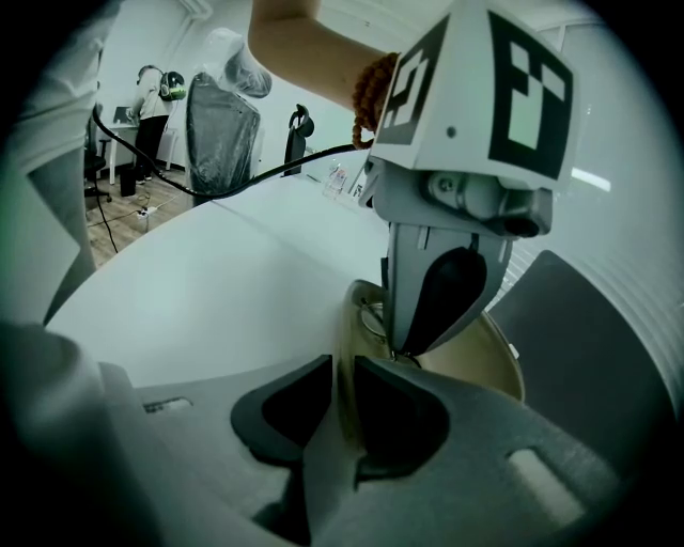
Operator: What distance is point (379, 253) from the camera at in mm? Reply in plain English.
Robot: The camera sees point (379, 253) at a depth of 419 mm.
Operator: Please give distance of point (480, 206) from point (467, 221). Report lengths in mm. Reply in plain English.
Robot: The segment joining point (480, 206) and point (467, 221) has a length of 19 mm.
Operator: What's the spatial distance between point (326, 292) and point (295, 237) in mm? Reply in plain English.
Robot: Straight-line distance, point (326, 292) to point (295, 237): 121 mm.
